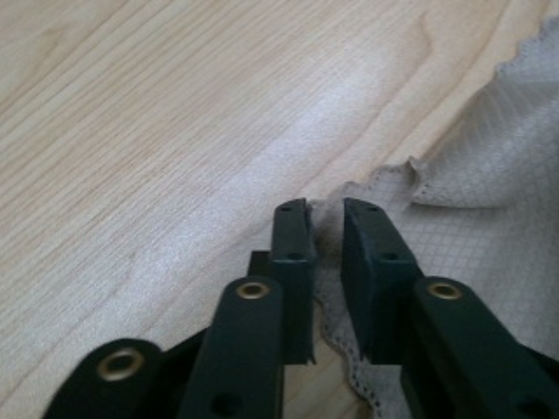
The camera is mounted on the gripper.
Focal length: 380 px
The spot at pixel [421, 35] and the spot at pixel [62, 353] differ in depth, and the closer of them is the spot at pixel [62, 353].
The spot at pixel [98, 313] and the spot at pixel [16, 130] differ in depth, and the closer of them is the spot at pixel [98, 313].
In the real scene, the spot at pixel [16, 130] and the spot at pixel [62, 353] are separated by 79mm, point to point.
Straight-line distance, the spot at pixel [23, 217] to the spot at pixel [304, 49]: 111mm.
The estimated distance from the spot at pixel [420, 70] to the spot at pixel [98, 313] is 131mm.
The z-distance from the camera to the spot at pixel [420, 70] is 131mm.
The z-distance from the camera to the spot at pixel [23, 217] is 123mm.
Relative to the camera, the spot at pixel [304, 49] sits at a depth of 137mm.
